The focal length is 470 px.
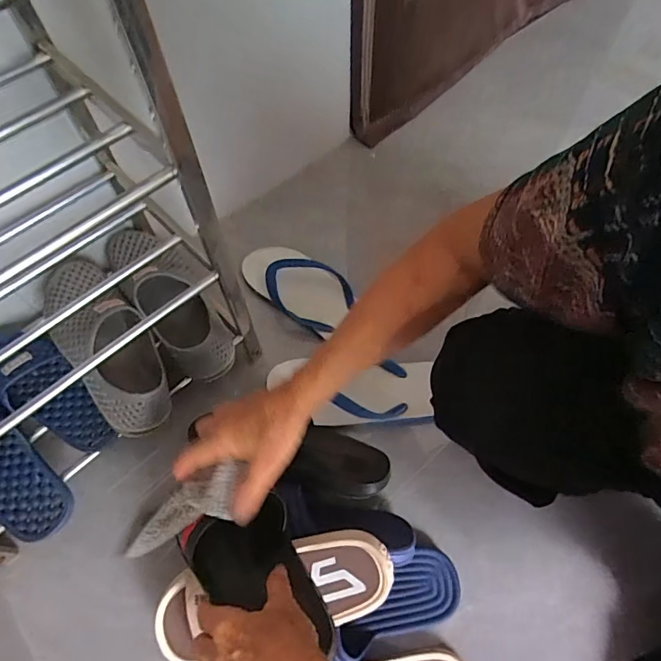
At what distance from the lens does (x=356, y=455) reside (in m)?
0.571

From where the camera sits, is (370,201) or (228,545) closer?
(228,545)

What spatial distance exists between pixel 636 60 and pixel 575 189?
1133mm

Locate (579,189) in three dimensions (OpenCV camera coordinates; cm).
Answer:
(12.4, -7.0, 23.6)

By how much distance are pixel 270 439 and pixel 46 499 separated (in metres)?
0.321

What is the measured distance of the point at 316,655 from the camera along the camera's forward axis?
0.314m

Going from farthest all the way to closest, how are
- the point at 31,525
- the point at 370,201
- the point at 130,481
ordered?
1. the point at 370,201
2. the point at 130,481
3. the point at 31,525

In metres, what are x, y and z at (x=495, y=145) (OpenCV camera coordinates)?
(0.304, -0.343, 0.879)

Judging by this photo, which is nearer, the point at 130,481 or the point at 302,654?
the point at 302,654

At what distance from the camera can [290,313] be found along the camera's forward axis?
69.1 centimetres

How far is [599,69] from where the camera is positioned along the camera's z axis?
1.022 m

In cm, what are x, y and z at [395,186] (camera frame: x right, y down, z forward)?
(11.1, -24.4, 80.7)

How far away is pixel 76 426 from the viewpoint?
571 millimetres

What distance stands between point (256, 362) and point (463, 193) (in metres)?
0.460

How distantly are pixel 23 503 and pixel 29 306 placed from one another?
26.3cm

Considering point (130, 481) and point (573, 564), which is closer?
point (573, 564)

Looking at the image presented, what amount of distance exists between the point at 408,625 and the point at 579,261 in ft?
1.464

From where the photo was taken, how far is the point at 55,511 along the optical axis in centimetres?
53.2

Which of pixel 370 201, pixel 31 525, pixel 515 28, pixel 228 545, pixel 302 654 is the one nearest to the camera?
pixel 302 654

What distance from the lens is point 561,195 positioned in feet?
0.820

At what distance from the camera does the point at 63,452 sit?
24.27 inches

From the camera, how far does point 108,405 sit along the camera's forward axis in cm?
52.8

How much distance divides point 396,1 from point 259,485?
949 millimetres
